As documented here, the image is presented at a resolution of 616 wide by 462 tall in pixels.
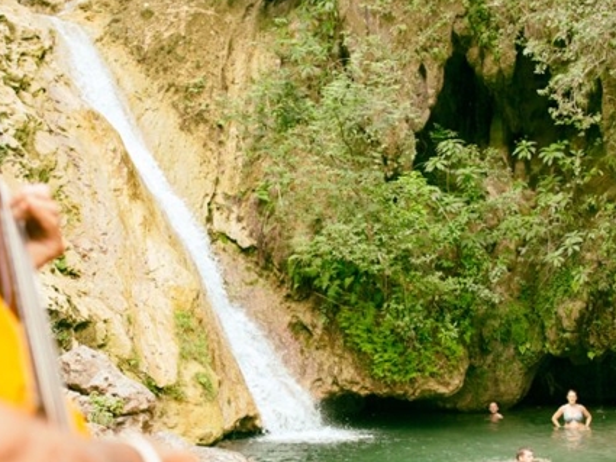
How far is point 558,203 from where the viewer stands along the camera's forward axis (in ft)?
50.7

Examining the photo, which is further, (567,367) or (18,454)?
(567,367)

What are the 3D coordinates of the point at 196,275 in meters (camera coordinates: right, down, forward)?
(-1.96, 0.79, 15.13)

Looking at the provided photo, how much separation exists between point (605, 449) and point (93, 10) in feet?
50.1

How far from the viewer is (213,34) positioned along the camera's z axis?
779 inches

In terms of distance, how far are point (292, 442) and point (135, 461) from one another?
13.5m

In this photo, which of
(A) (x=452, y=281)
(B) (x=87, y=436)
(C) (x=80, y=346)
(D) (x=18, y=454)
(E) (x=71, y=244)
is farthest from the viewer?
(A) (x=452, y=281)

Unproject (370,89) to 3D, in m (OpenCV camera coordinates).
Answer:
(1.16, -2.64, 16.06)

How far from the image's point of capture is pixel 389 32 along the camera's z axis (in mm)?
16948

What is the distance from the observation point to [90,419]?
8.61m

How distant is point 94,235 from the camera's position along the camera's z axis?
44.8 ft

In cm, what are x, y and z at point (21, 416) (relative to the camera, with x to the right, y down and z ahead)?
(-23, 15, 70)

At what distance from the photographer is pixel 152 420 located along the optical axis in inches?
391

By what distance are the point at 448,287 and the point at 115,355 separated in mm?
6402

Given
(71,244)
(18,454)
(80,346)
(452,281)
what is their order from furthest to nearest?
(452,281), (71,244), (80,346), (18,454)

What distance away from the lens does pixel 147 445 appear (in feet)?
2.98

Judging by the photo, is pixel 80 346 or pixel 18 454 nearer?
pixel 18 454

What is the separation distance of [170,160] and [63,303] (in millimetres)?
7047

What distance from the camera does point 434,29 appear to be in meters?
16.2

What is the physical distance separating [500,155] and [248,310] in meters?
5.68

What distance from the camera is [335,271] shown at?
51.9 ft

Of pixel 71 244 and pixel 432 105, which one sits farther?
pixel 432 105

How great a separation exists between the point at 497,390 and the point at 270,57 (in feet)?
27.9
